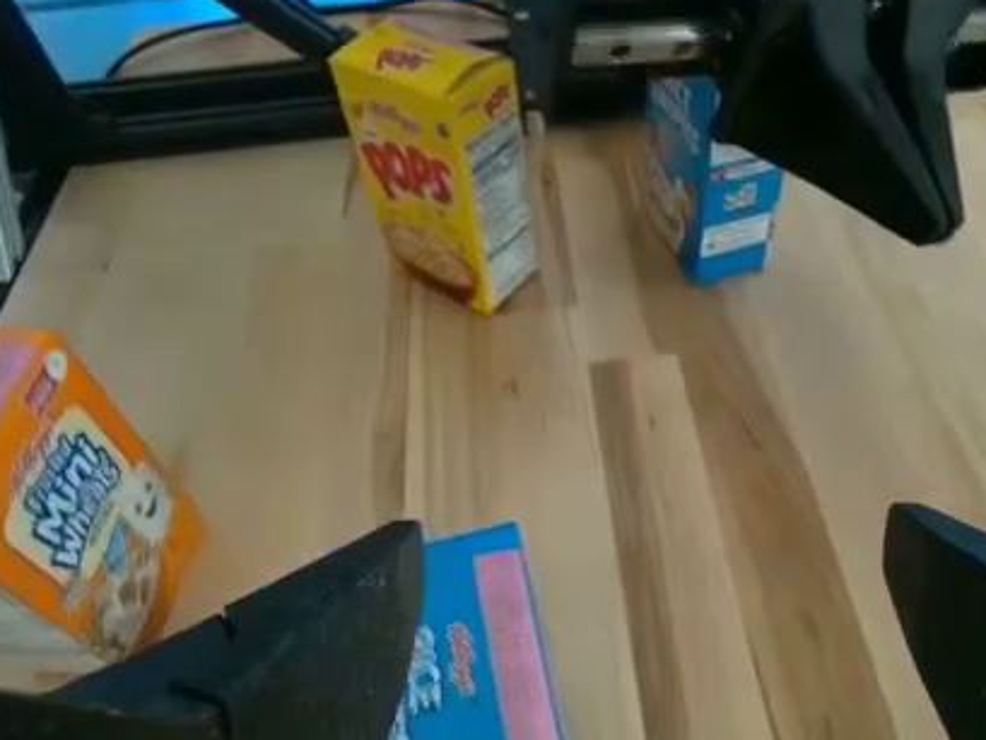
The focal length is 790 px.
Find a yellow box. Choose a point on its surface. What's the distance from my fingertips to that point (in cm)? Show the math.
Where the fingertips would meet: at (661, 538), depth ~ 10.9 cm
Yellow box: at (427, 87), depth ~ 31.9 cm
Forward = object depth - fingertip depth = 31.9 - 10.9 = 21.0 cm
Right of the fingertips ~ -7.5 cm
Down from the fingertips ~ -14.8 cm
Straight-line distance = sqrt(forward**2 + right**2 + down**2) = sqrt(21.0**2 + (-7.5)**2 + (-14.8)**2) = 26.8 cm
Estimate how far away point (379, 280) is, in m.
0.429
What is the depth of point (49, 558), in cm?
24.6
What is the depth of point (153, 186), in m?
0.493
